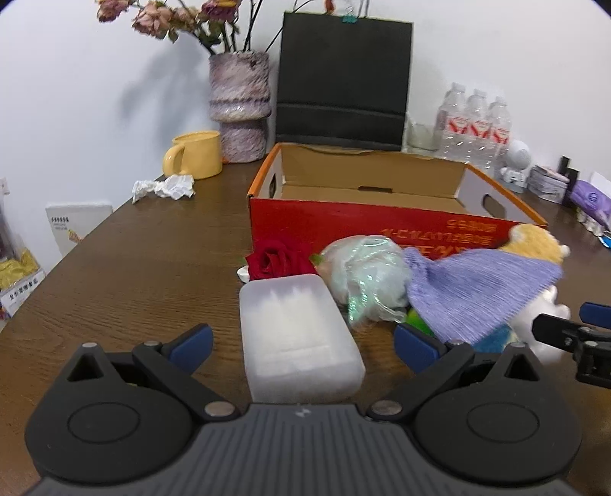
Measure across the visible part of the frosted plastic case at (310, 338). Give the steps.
Actual size: about 6.4 cm
Edges: (243, 347), (351, 334)
Size in pixels = sqrt((351 - 243)^2 + (347 - 334)^2) = 109 px
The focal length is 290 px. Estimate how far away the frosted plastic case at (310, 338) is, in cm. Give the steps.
Distance = focal length * actual size / size in pixels = 290 * 6.4 / 109 = 17.0 cm
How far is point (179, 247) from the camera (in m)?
0.31
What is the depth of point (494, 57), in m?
0.46
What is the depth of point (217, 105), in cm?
50.2
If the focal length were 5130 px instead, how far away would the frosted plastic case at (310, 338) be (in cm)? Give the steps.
Distance = focal length * actual size / size in pixels = 5130 * 6.4 / 109 = 301.2 cm
